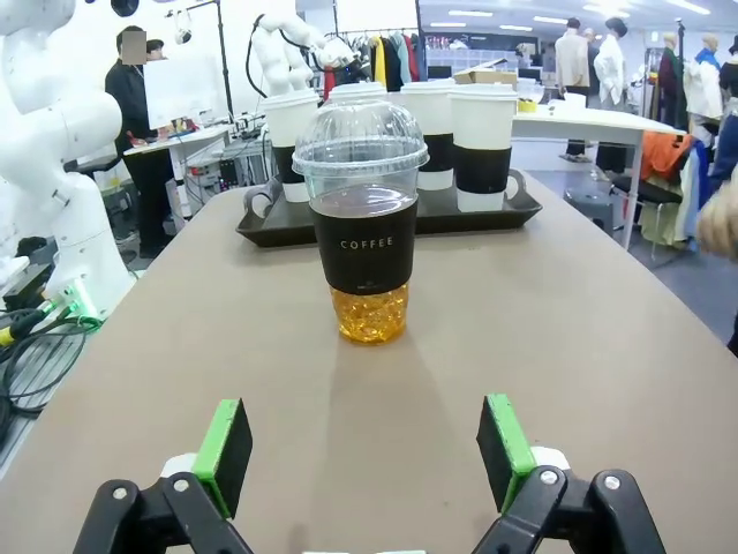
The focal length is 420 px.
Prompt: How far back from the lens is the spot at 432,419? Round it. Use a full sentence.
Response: The distance from the camera to the spot at 432,419 is 25 cm.

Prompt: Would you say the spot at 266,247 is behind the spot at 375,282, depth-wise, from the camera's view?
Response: yes

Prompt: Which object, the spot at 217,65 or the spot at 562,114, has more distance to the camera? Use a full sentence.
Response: Between the spot at 217,65 and the spot at 562,114, the one lying at greater depth is the spot at 217,65.

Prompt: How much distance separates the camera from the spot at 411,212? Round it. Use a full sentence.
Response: The distance from the camera to the spot at 411,212 is 28 cm.

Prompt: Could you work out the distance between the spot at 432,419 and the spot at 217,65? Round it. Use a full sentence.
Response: The distance separating the spot at 432,419 and the spot at 217,65 is roughly 257 cm.

